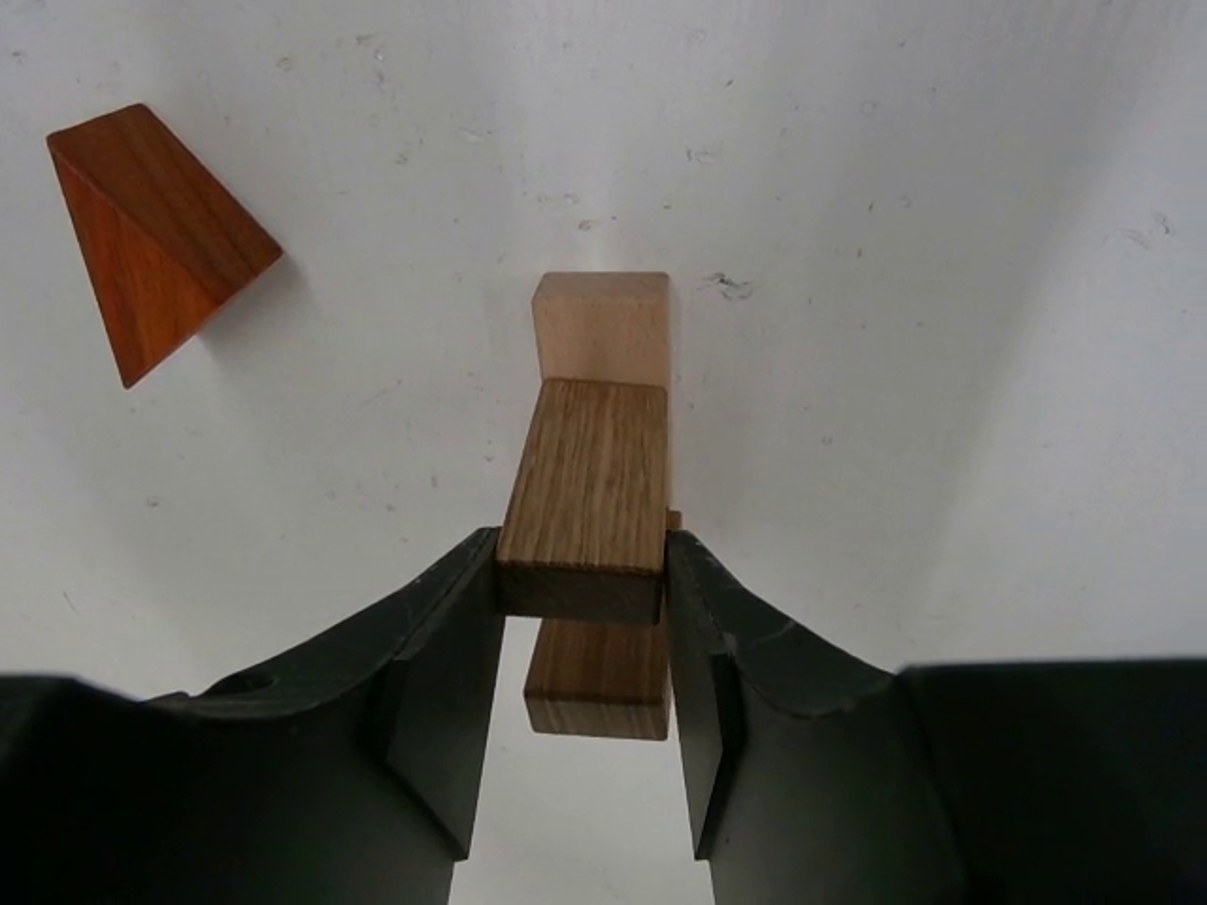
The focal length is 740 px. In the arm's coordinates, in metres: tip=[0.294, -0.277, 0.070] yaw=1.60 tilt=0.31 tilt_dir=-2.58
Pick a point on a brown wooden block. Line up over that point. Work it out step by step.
Brown wooden block: at (170, 246)
Spot straight below the gripper: (580, 543)
Gap right in the image ~ -0.090 m
Gap up in the image ~ 0.050 m
Image right, in the arm's axes = (cos(yaw), sin(yaw)) = (cos(1.60), sin(1.60)) = (-0.029, 1.000)
Image up, in the arm's axes = (-sin(yaw), cos(yaw)) = (-1.000, -0.029)
Move = gap right * image right + gap up * image up = -0.090 * (-0.029, 1.000) + 0.050 * (-1.000, -0.029) = (-0.047, -0.091) m
New position = tip + move = (0.294, -0.277) + (-0.047, -0.091) = (0.247, -0.368) m
Length of the move = sqrt((-0.047)**2 + (-0.091)**2) = 0.102 m
Already lined up (within 0.02 m)? 0.102 >= 0.02, so no
